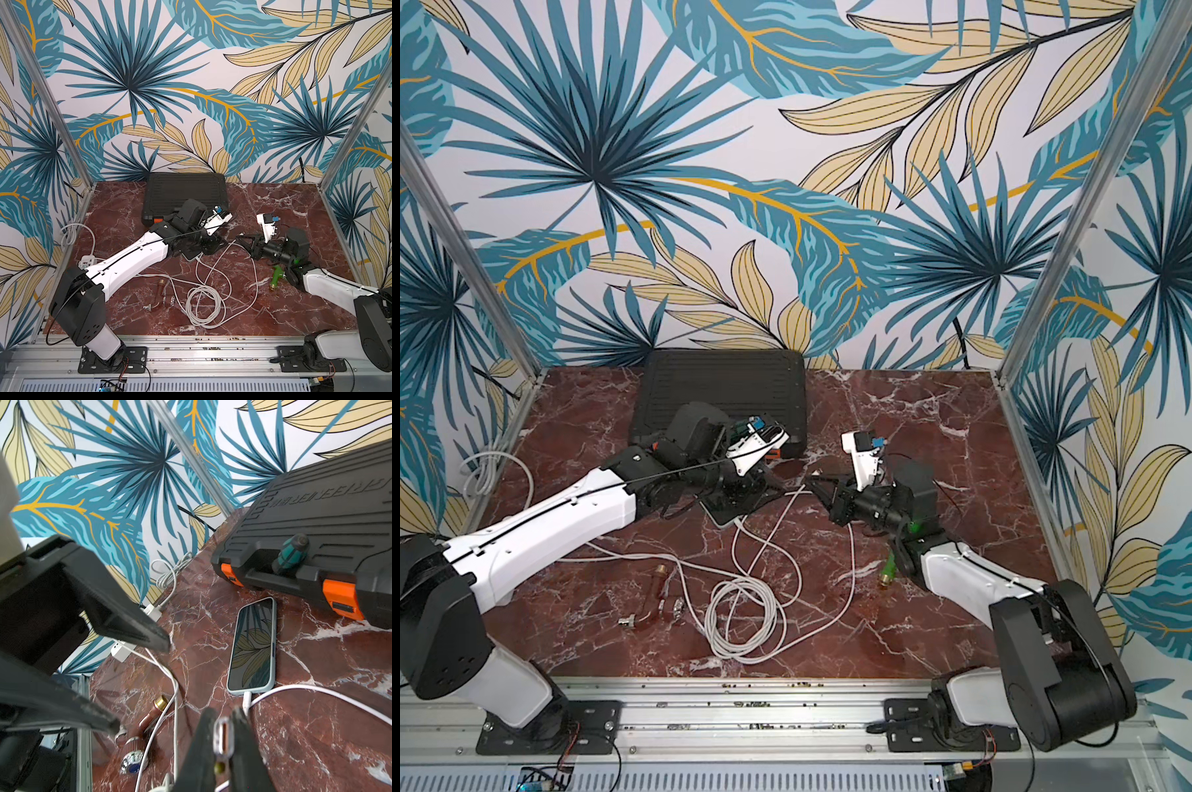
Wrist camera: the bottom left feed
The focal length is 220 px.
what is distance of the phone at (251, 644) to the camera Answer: approximately 34.4 centimetres
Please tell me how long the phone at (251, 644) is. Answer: approximately 14.7 centimetres
